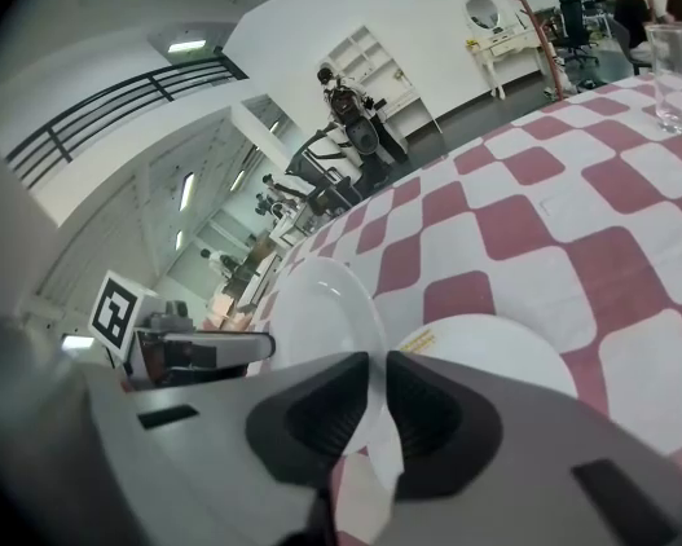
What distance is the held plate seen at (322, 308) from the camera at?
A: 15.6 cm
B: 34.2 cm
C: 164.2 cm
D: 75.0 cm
A: 15.6 cm
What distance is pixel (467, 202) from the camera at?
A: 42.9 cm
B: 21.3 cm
B: 21.3 cm
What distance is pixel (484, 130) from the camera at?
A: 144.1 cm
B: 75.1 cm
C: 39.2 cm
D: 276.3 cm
A: 144.1 cm
